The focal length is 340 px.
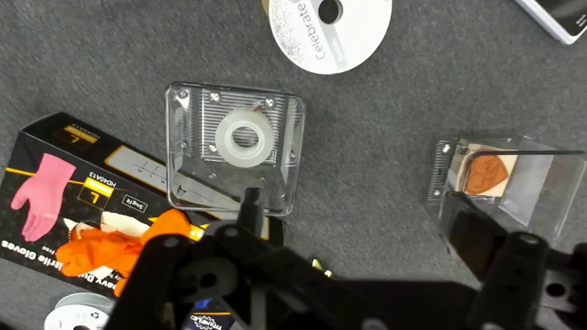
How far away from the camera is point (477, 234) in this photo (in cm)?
13.3

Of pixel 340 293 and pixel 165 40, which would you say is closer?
pixel 340 293

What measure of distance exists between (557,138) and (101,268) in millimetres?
467

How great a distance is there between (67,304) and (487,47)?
51.4 centimetres

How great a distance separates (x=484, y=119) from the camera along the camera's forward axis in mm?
338

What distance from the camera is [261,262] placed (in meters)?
0.092

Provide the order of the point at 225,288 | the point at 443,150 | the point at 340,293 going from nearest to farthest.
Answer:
the point at 340,293, the point at 225,288, the point at 443,150

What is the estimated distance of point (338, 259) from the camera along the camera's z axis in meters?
0.394

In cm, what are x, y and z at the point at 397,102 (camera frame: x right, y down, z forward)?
(10.0, -6.2, 32.5)

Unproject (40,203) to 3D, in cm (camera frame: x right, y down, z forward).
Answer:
(-21.1, 3.1, 28.1)

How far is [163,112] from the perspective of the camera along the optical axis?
31.7cm

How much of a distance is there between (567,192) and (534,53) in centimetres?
13.2

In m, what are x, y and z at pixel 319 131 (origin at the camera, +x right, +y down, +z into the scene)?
(0.026, -0.035, 0.333)

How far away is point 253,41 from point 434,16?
161 millimetres

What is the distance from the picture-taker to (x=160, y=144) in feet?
1.082

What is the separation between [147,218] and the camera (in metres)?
0.294

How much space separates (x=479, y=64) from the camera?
1.038 ft

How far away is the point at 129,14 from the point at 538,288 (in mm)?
322

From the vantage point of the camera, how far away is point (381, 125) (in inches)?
13.13

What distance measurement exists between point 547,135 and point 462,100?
0.108 metres

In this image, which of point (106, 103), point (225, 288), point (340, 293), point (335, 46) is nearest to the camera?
point (340, 293)

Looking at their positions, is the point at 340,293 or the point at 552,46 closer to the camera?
the point at 340,293

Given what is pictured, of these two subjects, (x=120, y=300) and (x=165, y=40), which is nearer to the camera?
(x=120, y=300)
